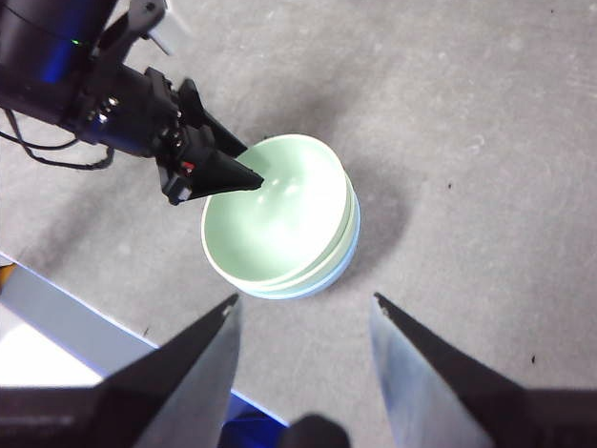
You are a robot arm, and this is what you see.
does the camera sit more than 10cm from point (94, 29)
Yes.
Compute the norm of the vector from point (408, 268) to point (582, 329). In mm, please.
138mm.
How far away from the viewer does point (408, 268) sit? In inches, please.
15.2in.
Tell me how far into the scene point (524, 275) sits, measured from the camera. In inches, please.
13.9in.
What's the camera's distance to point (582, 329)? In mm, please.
325mm.
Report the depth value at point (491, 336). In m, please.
0.342m.
